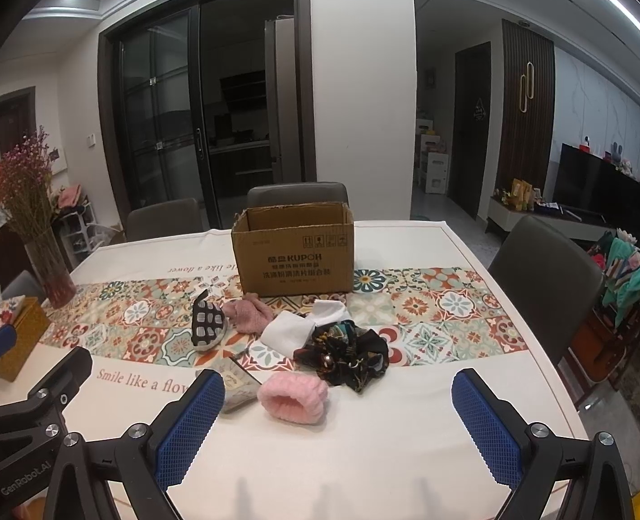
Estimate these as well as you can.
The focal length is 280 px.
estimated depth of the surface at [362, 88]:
4.4 feet
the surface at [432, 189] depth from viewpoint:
11.7 feet
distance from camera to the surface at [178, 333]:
1.6 feet
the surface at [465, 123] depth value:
9.3 feet
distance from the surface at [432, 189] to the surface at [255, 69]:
9.5 feet
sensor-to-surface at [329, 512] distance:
0.7 feet
